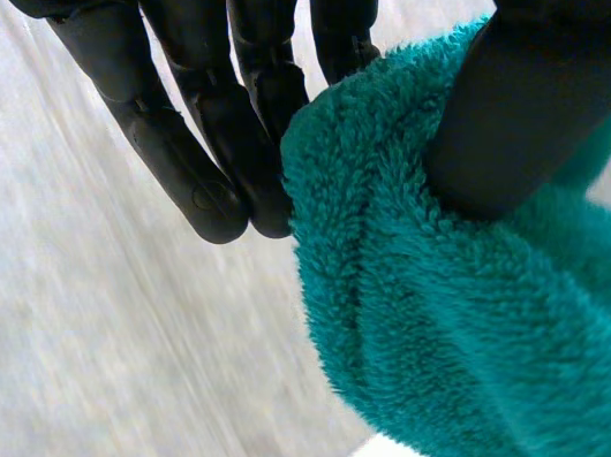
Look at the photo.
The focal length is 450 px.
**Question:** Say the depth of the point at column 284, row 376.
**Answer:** That's 0.648 m.

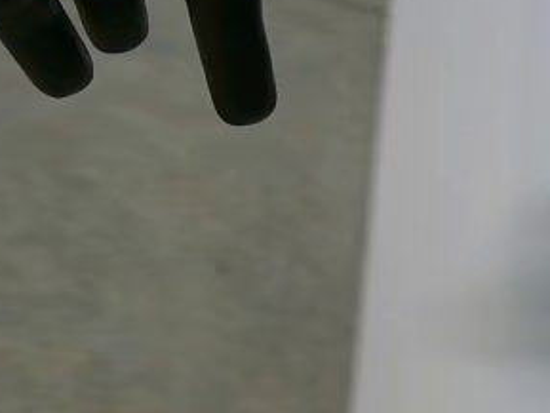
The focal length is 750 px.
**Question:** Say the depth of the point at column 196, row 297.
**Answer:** That's 0.487 m.

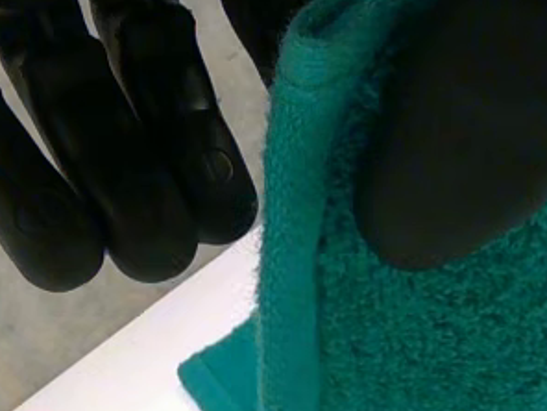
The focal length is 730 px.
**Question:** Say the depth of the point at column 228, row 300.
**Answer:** That's 0.506 m.

